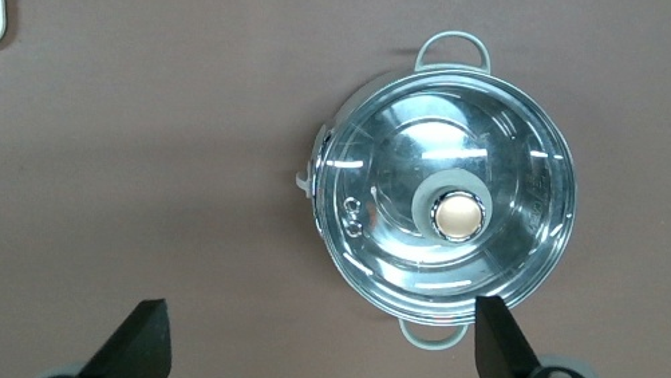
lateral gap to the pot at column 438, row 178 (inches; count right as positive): 3.4
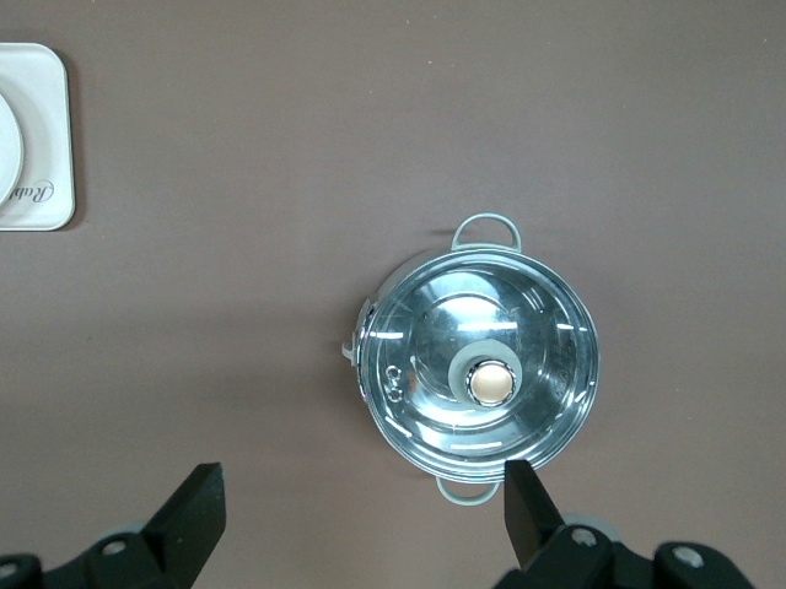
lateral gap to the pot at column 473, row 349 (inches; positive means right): 3.5
